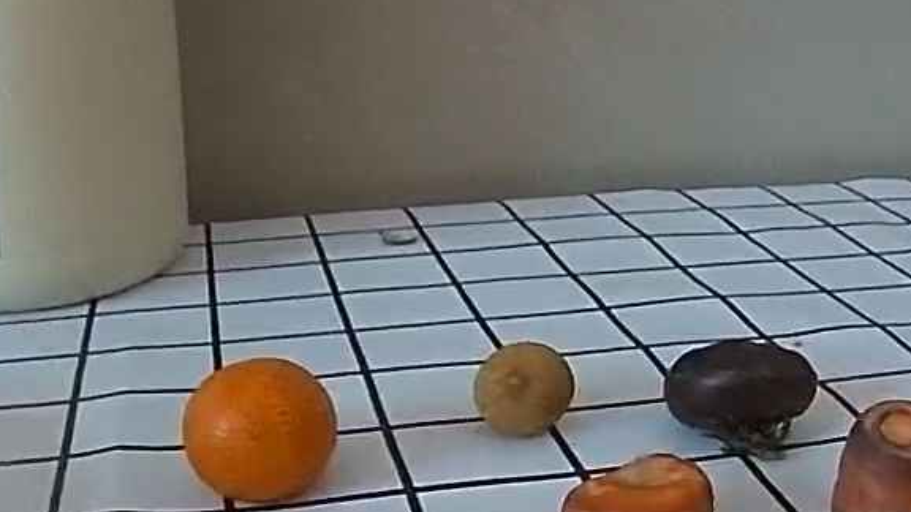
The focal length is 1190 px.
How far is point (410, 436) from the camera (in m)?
0.350
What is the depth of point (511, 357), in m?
0.339
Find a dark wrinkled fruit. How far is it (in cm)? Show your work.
Location: (737, 392)
Edges: (714, 436), (765, 339)
Span in the image = sqrt((765 - 714)^2 + (436 - 339)^2) = 110 px
Real span: about 3.1 cm
Depth = focal length * real span / span in the image = 1190 * 3.1 / 110 = 33.5 cm
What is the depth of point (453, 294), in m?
0.463
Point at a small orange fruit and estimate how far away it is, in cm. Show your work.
Location: (263, 421)
Edges: (182, 429), (337, 429)
Span in the image = 337 - 182 = 155 px
Real span: about 4.1 cm
Depth = focal length * real span / span in the image = 1190 * 4.1 / 155 = 31.5 cm
